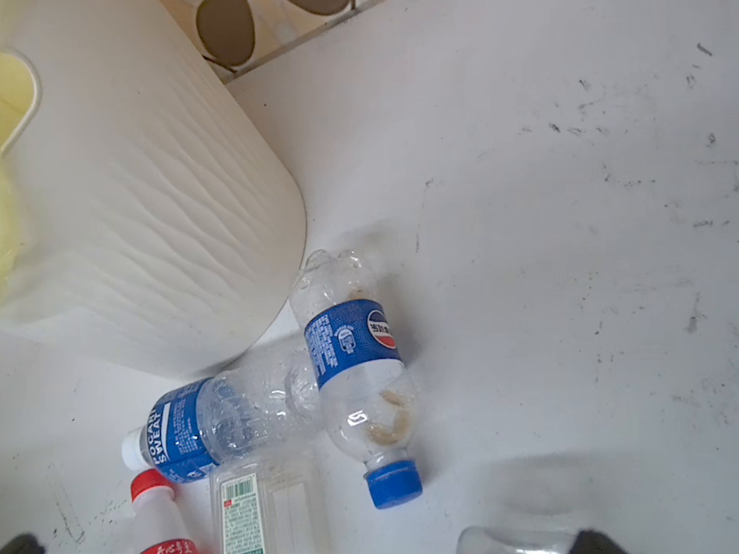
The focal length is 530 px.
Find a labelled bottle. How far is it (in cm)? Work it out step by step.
Location: (240, 409)
Edges: (204, 379), (236, 456)
Apparent span = √((236 − 204)² + (456 − 379)²) = 83 px
Actual span ≈ 5.3 cm
Distance from the camera = focal length × actual span / apparent span = 530 × 5.3 / 83 = 33.8 cm
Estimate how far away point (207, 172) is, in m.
0.339
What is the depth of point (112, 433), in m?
0.486
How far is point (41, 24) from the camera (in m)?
0.235
